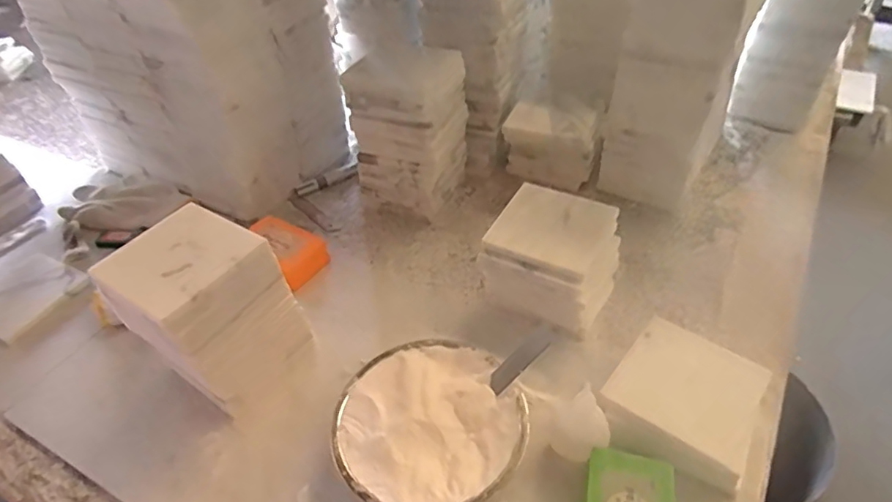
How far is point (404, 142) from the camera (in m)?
0.62
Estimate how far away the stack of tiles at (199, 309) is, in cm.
49.5
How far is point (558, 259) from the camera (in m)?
0.51
